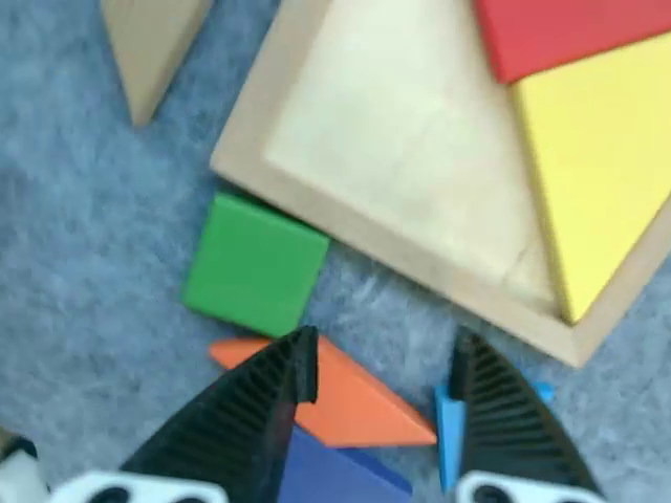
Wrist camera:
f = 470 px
Hey, how wide's the green square? 1.3 inches
